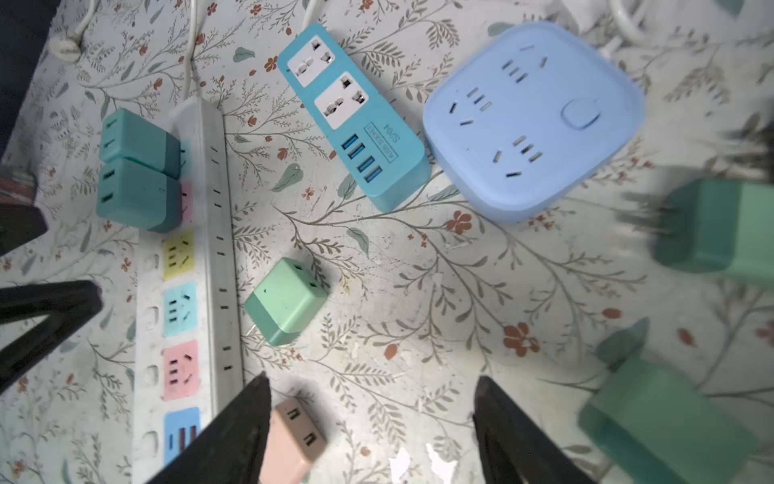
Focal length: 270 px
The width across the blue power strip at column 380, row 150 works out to 4.8 centimetres.
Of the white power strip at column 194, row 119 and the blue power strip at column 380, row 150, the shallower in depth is the blue power strip.
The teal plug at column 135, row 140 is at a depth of 21.2 centimetres.
